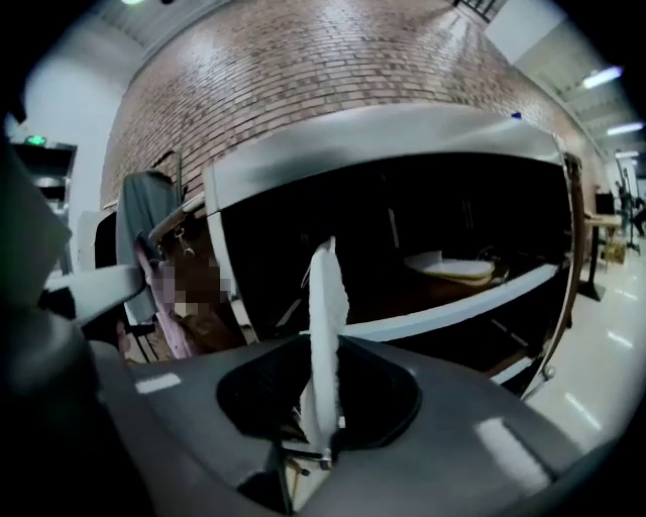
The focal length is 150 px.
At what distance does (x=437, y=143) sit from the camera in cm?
13.0

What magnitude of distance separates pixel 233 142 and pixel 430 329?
40.60 inches

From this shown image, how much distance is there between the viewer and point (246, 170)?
0.17 meters

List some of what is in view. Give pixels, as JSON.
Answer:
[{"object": "slipper", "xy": [328, 323]}]

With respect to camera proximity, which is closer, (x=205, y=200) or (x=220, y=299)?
(x=205, y=200)

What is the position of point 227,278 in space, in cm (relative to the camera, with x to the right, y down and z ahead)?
(-14.7, 3.1, 20.8)

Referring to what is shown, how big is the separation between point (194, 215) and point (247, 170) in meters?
0.16

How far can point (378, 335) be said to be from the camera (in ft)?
0.70

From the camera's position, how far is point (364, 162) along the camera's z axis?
0.495 ft

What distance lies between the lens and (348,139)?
147 millimetres

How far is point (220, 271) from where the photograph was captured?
208 millimetres

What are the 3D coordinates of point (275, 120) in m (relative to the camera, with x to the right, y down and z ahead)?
(-0.240, -0.667, 0.573)

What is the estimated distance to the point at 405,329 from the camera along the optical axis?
0.677 ft

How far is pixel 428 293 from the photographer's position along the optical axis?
275mm

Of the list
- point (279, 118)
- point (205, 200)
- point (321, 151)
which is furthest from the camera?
point (279, 118)

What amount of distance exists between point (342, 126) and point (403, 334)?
0.30 metres

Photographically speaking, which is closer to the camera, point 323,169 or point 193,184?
point 323,169

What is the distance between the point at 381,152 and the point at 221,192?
21.7 centimetres
